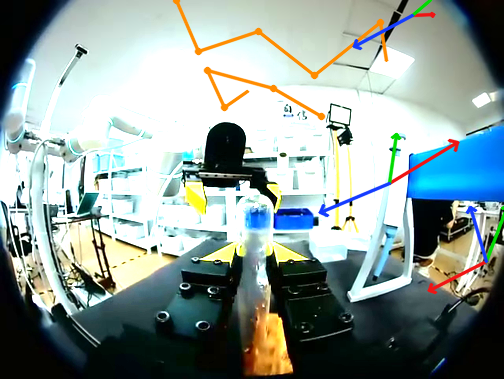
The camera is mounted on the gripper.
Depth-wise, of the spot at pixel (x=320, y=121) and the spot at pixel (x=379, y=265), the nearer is the spot at pixel (x=379, y=265).
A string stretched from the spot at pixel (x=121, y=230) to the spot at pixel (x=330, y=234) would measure three hundred thirty-one centimetres.
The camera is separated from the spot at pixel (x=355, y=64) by one hundred fifty-two centimetres.
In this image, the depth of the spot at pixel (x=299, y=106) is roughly two hundred twenty-nine centimetres.
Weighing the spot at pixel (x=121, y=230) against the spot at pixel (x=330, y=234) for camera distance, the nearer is the spot at pixel (x=330, y=234).
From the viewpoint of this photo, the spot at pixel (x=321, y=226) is one hundred seventy-three centimetres away.
